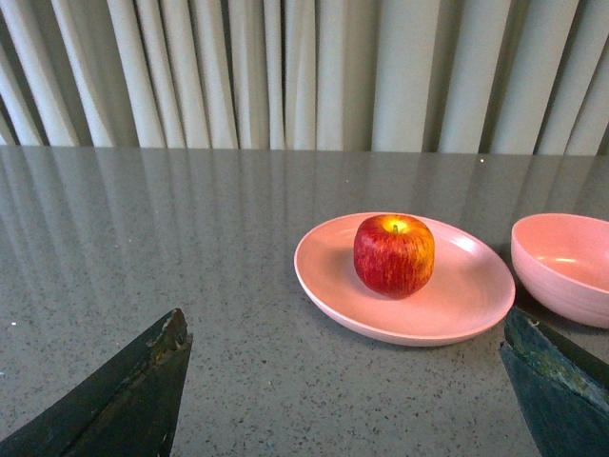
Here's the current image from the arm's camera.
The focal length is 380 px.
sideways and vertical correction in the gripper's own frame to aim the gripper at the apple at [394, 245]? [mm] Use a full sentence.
The in-plane displacement from the gripper axis to the apple at [394, 245] amounts to 63 mm right and 89 mm down.
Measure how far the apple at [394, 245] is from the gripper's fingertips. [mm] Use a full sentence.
The apple at [394, 245] is located 211 mm from the end effector's fingertips.
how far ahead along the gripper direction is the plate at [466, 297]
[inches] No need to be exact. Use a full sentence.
For the fingertips to be even with the plate at [466, 297], the arm must advance 7 in.
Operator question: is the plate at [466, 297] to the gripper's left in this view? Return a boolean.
false
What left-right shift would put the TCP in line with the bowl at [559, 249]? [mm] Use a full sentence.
To line the gripper up with the bowl at [559, 249], it needs to move 247 mm right.
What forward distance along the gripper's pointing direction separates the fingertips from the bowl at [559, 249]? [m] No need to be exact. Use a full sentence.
Measured along the approach axis, the fingertips are short of the bowl at [559, 249] by 0.24 m.
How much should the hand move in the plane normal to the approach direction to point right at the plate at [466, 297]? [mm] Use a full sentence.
To center the plate at [466, 297] on the tool axis, the gripper moves 138 mm right and 151 mm down.
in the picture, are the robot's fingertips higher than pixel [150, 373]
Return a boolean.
True.
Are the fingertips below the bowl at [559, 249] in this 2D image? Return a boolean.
True.
